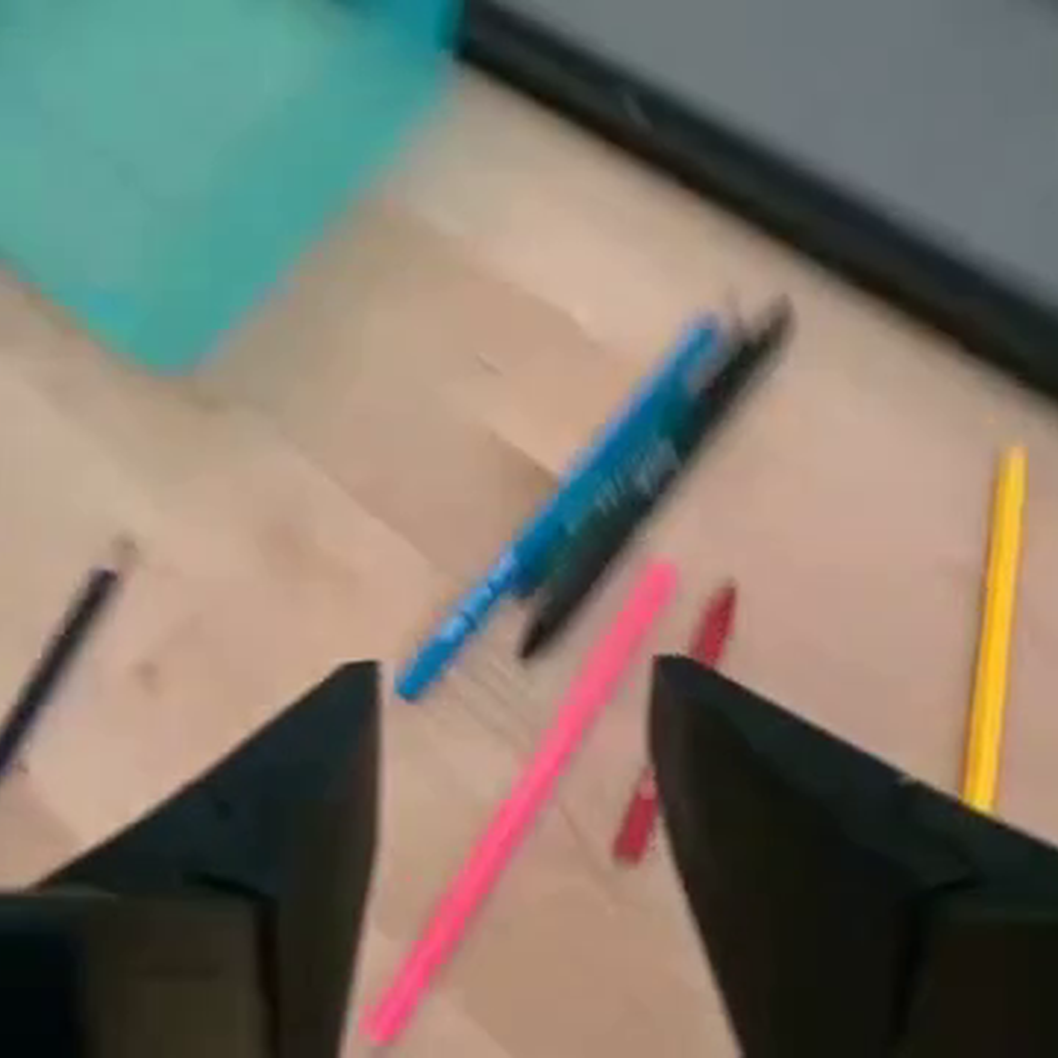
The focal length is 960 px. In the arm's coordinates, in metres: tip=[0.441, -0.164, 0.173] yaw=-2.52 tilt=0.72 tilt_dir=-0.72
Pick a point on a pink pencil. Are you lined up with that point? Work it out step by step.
Pink pencil: pixel (539, 777)
Going straight down, the gripper lands at: (580, 800)
Gap right in the picture ≈ -0.011 m
Gap up in the picture ≈ 0.007 m
Picture right, in the arm's axes = (cos(yaw), sin(yaw)) = (cos(-2.52), sin(-2.52)) = (-0.813, -0.582)
Picture up, in the arm's axes = (-sin(yaw), cos(yaw)) = (0.582, -0.813)
Move = gap right × picture right + gap up × picture up = -0.011 × (-0.813, -0.582) + 0.007 × (0.582, -0.813) = (0.013, 0.001) m
Target = tip + move = (0.441, -0.164) + (0.013, 0.001) = (0.454, -0.163) m
Distance to move = √(0.013² + 0.001²) = 0.013 m
Lined up (within 0.02 m)? 0.013 < 0.02, so yes
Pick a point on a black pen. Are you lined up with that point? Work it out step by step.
Black pen: pixel (668, 471)
Going straight down, the gripper lands at: (580, 800)
Gap right in the picture ≈ 0.033 m
Gap up in the picture ≈ 0.101 m
Picture right, in the arm's axes = (cos(yaw), sin(yaw)) = (cos(-2.52), sin(-2.52)) = (-0.813, -0.582)
Picture up, in the arm's axes = (-sin(yaw), cos(yaw)) = (0.582, -0.813)
Move = gap right × picture right + gap up × picture up = 0.033 × (-0.813, -0.582) + 0.101 × (0.582, -0.813) = (0.032, -0.101) m
Target = tip + move = (0.441, -0.164) + (0.032, -0.101) = (0.473, -0.265) m
Distance to move = √(0.032² + (-0.101)²) = 0.106 m
Lined up (within 0.02 m)? 0.106 ≥ 0.02, so no
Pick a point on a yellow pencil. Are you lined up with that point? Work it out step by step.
Yellow pencil: pixel (991, 618)
Going straight down, the gripper lands at: (580, 800)
Gap right in the picture ≈ 0.120 m
Gap up in the picture ≈ 0.049 m
Picture right, in the arm's axes = (cos(yaw), sin(yaw)) = (cos(-2.52), sin(-2.52)) = (-0.813, -0.582)
Picture up, in the arm's axes = (-sin(yaw), cos(yaw)) = (0.582, -0.813)
Move = gap right × picture right + gap up × picture up = 0.120 × (-0.813, -0.582) + 0.049 × (0.582, -0.813) = (-0.069, -0.110) m
Target = tip + move = (0.441, -0.164) + (-0.069, -0.110) = (0.372, -0.274) m
Distance to move = √((-0.069)² + (-0.110)²) = 0.130 m
Lined up (within 0.02 m)? 0.130 ≥ 0.02, so no
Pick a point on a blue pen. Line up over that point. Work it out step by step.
Blue pen: pixel (571, 506)
Going straight down, the gripper lands at: (580, 800)
Gap right in the picture ≈ 0.002 m
Gap up in the picture ≈ 0.090 m
Picture right, in the arm's axes = (cos(yaw), sin(yaw)) = (cos(-2.52), sin(-2.52)) = (-0.813, -0.582)
Picture up, in the arm's axes = (-sin(yaw), cos(yaw)) = (0.582, -0.813)
Move = gap right × picture right + gap up × picture up = 0.002 × (-0.813, -0.582) + 0.090 × (0.582, -0.813) = (0.051, -0.074) m
Target = tip + move = (0.441, -0.164) + (0.051, -0.074) = (0.492, -0.238) m
Distance to move = √(0.051² + (-0.074)²) = 0.090 m
Lined up to begin with (within 0.02 m)? 0.090 ≥ 0.02, so no
